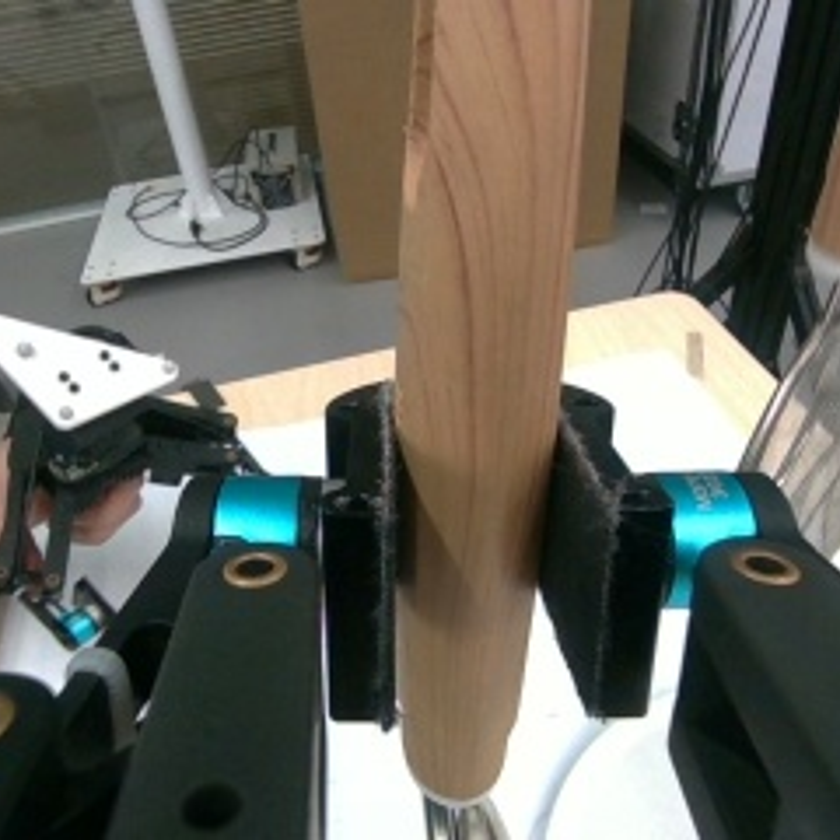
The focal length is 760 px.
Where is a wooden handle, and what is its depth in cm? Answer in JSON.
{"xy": [502, 47], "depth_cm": 7.2}
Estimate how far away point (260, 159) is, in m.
2.24
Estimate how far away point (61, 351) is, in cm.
34.9
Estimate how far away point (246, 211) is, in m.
2.21
